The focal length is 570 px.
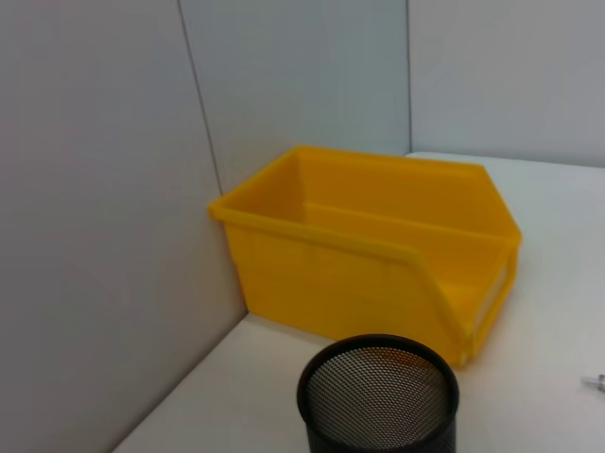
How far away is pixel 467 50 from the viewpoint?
0.72 meters

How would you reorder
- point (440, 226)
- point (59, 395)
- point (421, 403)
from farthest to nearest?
point (440, 226)
point (59, 395)
point (421, 403)

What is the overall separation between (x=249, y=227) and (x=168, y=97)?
0.12 m

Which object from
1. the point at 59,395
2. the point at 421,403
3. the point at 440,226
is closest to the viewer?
the point at 421,403

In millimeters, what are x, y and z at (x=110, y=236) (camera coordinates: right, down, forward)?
(-127, 5, 393)

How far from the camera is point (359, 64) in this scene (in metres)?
0.66

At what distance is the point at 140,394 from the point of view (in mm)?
445

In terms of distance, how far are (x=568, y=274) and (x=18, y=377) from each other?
0.46m

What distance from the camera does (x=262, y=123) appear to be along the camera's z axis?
1.707 ft

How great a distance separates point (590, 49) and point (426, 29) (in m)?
0.19

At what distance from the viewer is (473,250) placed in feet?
1.64

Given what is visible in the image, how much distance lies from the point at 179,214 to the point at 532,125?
49.7cm

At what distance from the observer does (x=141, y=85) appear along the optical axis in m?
0.39

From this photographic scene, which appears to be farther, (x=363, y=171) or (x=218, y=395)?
(x=363, y=171)

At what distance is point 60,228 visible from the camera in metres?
0.36

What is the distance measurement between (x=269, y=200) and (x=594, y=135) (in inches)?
16.96

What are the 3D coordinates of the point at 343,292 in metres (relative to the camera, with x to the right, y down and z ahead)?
(0.036, 0.049, 0.444)

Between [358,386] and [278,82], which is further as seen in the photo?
[278,82]

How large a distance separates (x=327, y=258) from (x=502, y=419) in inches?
6.48

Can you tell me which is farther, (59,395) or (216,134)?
(216,134)

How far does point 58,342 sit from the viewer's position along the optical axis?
1.225 feet

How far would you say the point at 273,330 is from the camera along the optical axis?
1.690ft

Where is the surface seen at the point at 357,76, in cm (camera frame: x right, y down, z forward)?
(7.1, -17.6, 66.6)
